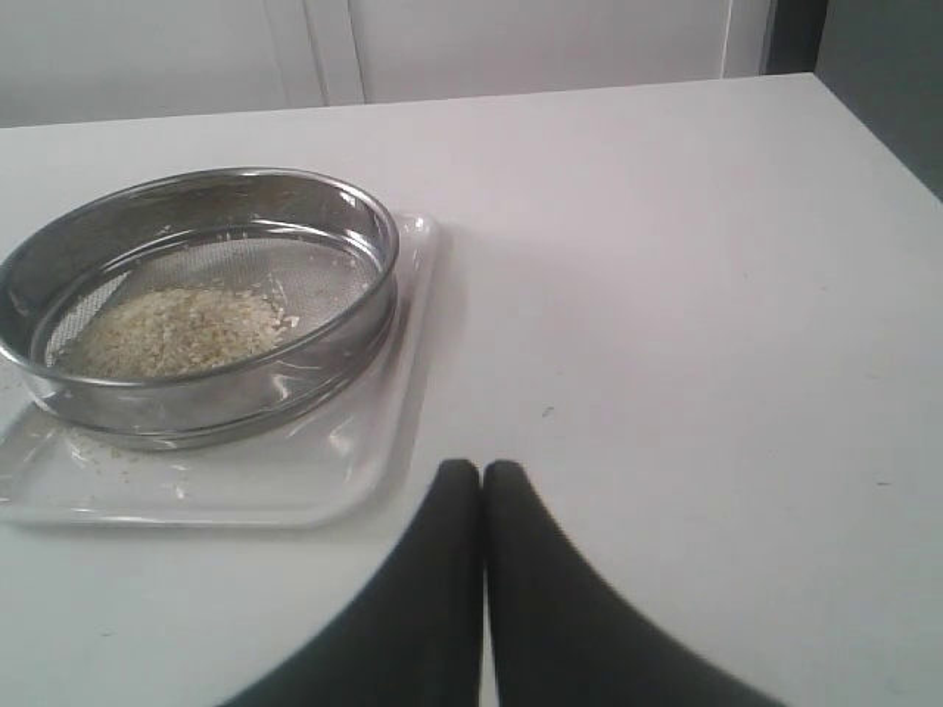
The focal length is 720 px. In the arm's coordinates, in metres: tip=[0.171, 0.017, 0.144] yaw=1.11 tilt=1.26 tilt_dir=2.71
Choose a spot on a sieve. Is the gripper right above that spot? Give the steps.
Sieve: pixel (223, 399)
Where the gripper would land: below the picture
Gap right in the picture ~ -0.120 m
Gap up in the picture ~ 0.163 m
Picture right, in the arm's axes = (cos(yaw), sin(yaw)) = (cos(1.11), sin(1.11)) = (0.445, 0.896)
Picture up, in the arm's axes = (-sin(yaw), cos(yaw)) = (-0.896, 0.445)
Move = gap right * picture right + gap up * picture up = -0.120 * (0.445, 0.896) + 0.163 * (-0.896, 0.445) = (-0.199, -0.035) m
Target = tip + move = (0.171, 0.017) + (-0.199, -0.035) = (-0.028, -0.018) m
Distance to move = sqrt((-0.199)**2 + (-0.035)**2) = 0.202 m
Lined up (within 0.02 m)? 0.202 >= 0.02, so no
